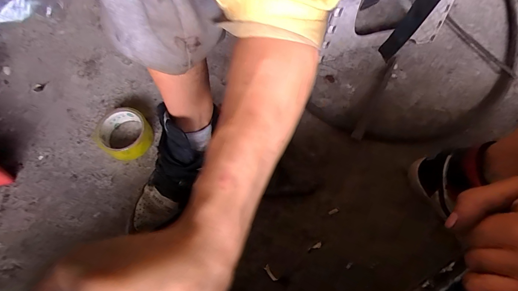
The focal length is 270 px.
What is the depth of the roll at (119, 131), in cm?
52.3
